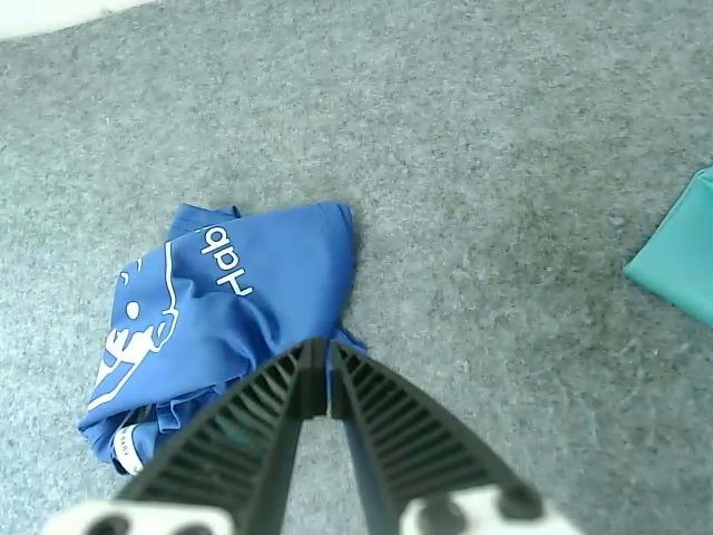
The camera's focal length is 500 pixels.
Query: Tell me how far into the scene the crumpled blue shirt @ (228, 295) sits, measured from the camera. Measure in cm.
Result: 31.5 centimetres
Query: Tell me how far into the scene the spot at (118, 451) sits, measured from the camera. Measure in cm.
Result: 29.8 centimetres
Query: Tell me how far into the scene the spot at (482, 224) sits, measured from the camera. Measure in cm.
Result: 33.2 centimetres
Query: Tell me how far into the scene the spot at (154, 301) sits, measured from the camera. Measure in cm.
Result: 32.7 centimetres
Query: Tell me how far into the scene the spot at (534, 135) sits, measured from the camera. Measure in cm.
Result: 34.1 centimetres
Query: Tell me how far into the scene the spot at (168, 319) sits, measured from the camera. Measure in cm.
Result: 31.5 centimetres
